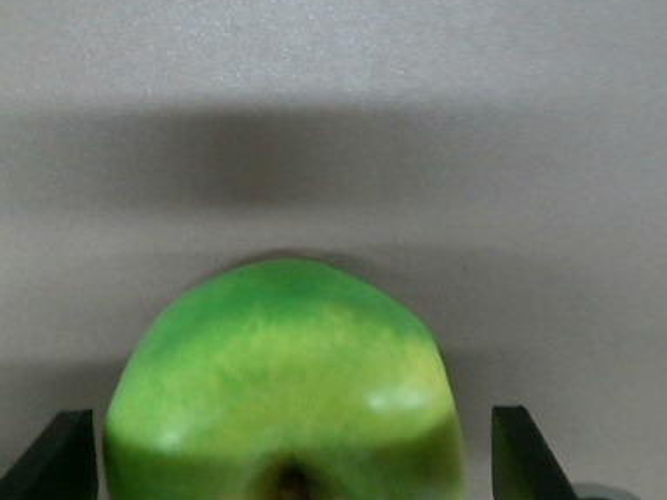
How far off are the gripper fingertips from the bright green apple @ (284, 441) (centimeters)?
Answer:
3.1 cm.
